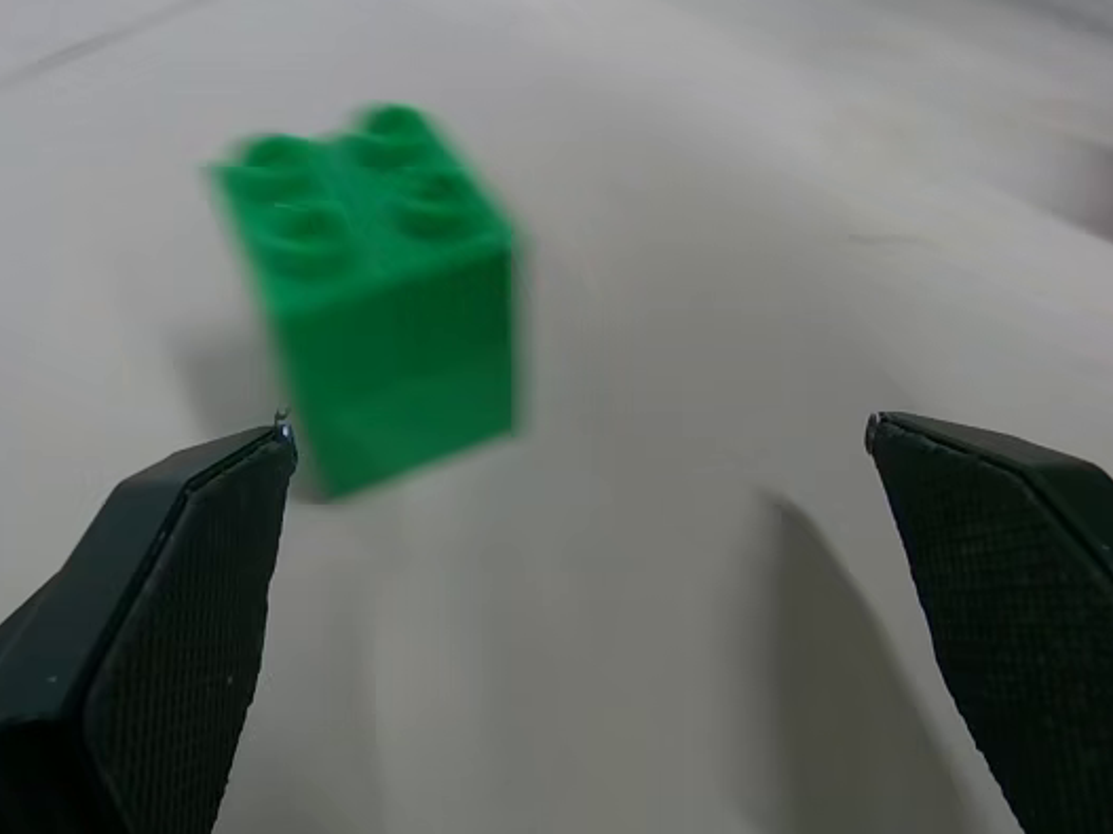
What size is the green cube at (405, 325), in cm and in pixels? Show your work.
Actual size: about 4.6 cm
Endpoints: (340, 136), (449, 453)
Size in the image = sqrt((449 - 340)^2 + (453 - 136)^2) = 335 px
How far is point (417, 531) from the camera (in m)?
0.118
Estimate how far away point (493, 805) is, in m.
0.091
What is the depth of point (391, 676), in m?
0.102
